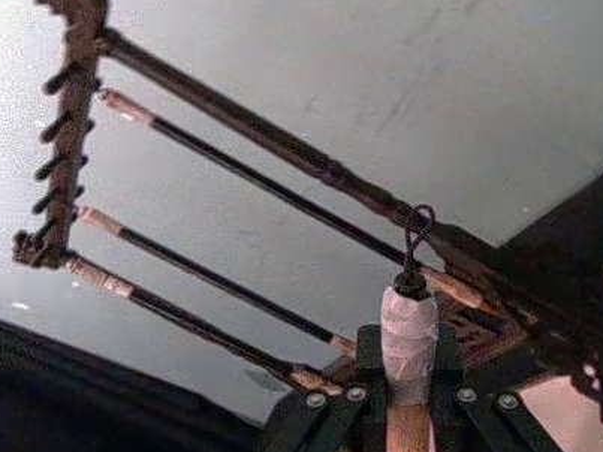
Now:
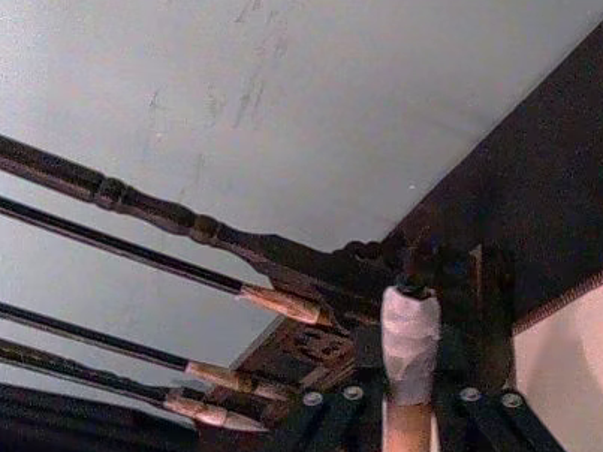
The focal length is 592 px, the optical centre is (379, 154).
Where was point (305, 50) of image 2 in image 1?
[460, 73]
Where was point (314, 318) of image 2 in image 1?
[477, 303]
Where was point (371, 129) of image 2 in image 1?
[502, 151]
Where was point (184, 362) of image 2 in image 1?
[330, 335]
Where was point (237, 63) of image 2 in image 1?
[394, 79]
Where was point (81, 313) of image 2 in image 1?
[180, 294]
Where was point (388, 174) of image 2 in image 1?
[506, 194]
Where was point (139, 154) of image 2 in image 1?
hidden
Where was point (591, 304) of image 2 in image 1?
out of view
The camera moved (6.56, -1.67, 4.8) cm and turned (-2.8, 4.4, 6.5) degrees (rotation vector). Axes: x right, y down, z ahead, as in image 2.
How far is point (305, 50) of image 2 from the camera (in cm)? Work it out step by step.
Same point in image 1: (460, 73)
Lens distortion: small
With the camera's turn undone = (460, 73) rotated by (2.8, -4.4, -6.5) degrees = (403, 38)
Disparity in x = 403 - 305 = 98 px
Pixels from centre = 403 - 379 = 24 px
Depth = (focal length × move right - pixels from centre × move ahead) / disparity = (592 × 6.56 - 24 × 4.8) / 98 = (3883.52 - 115.2) / 98 = 3768.32 / 98 = 38.5 cm
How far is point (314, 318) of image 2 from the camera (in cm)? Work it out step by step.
Same point in image 1: (477, 303)
Lens distortion: small
With the camera's turn undone = (477, 303) rotated by (2.8, -4.4, -6.5) degrees = (444, 262)
Disparity in x = 444 - 314 = 130 px
Pixels from centre = 444 - 379 = 65 px
Depth = (focal length × move right - pixels from centre × move ahead) / disparity = (592 × 6.56 - 65 × 4.8) / 130 = (3883.52 - 312) / 130 = 3571.52 / 130 = 27.5 cm
